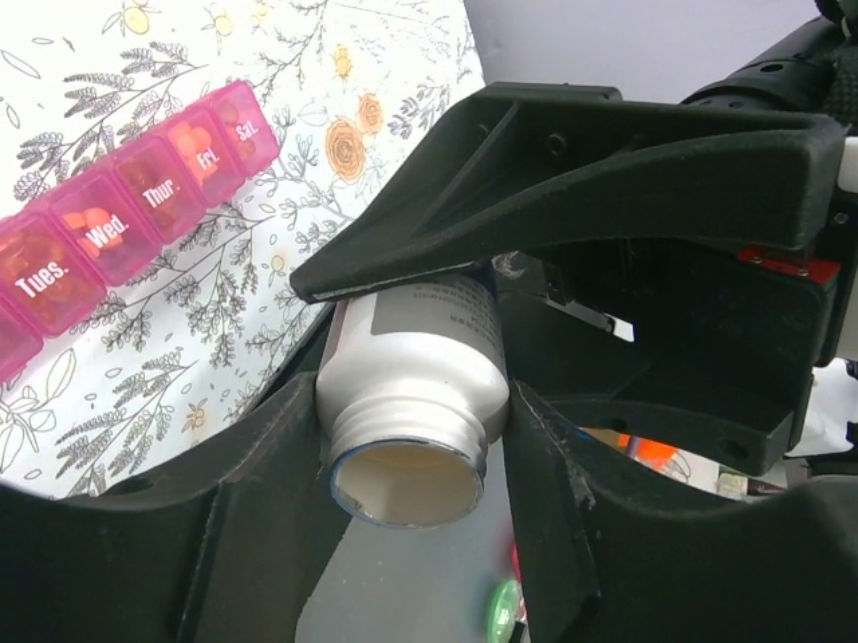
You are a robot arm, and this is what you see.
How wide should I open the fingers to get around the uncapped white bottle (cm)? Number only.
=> 4.7
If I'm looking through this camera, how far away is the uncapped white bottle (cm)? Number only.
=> 12.0
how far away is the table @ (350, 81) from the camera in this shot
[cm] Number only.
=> 34.5
